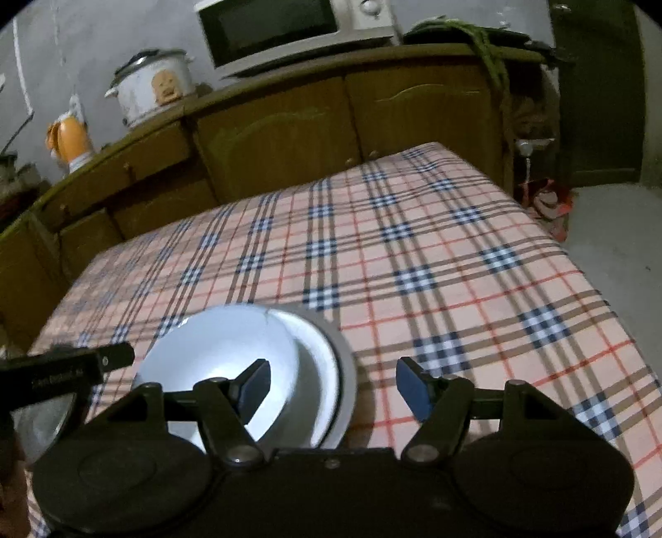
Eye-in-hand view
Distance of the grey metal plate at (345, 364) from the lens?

19.6 centimeters

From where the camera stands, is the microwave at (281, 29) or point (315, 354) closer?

point (315, 354)

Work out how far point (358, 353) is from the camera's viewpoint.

25.9 centimeters

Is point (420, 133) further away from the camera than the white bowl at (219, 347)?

yep

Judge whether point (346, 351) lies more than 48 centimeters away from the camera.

nope

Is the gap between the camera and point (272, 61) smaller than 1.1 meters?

yep

